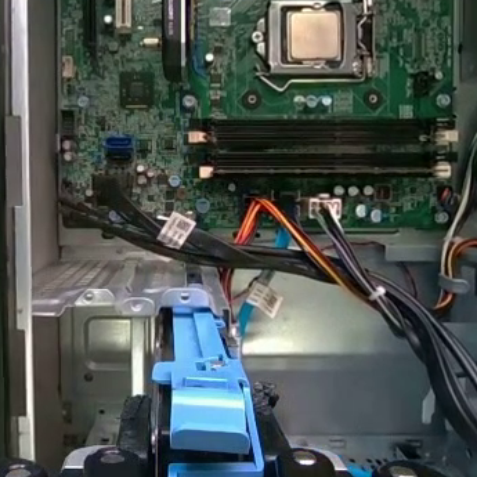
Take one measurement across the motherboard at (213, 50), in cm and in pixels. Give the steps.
Actual span ≈ 24.6 cm
Edge pixels: (61, 50), (454, 50)
Span in the image = 454 - 61 = 393 px
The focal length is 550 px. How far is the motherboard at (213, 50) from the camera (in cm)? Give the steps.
Depth = focal length * actual span / span in the image = 550 * 24.6 / 393 = 34.4 cm
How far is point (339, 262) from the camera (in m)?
0.292
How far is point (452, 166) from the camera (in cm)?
34.4
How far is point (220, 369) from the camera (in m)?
0.145
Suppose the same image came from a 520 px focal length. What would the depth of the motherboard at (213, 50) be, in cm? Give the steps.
Depth = focal length * actual span / span in the image = 520 * 24.6 / 393 = 32.5 cm
